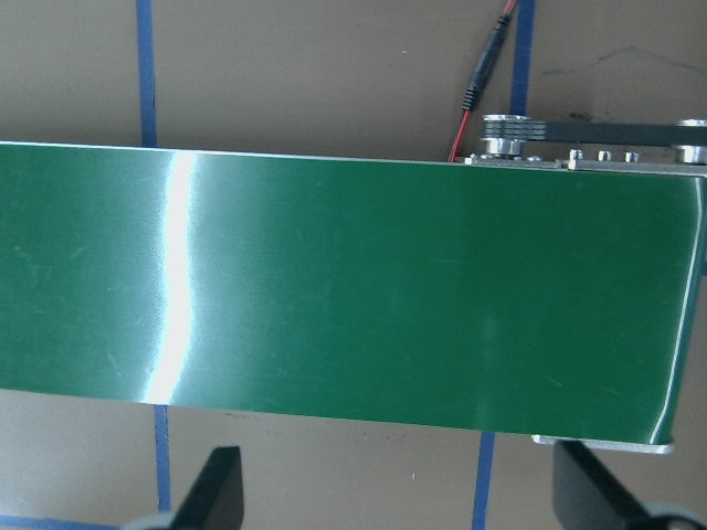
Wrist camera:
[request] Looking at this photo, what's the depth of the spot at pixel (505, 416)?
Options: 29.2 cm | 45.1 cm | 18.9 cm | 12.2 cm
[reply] 29.2 cm
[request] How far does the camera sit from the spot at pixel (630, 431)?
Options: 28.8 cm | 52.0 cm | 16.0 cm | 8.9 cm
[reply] 28.8 cm
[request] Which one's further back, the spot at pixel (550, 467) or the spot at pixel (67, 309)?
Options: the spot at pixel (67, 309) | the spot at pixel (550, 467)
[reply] the spot at pixel (550, 467)
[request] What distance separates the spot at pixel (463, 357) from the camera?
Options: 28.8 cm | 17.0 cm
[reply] 28.8 cm
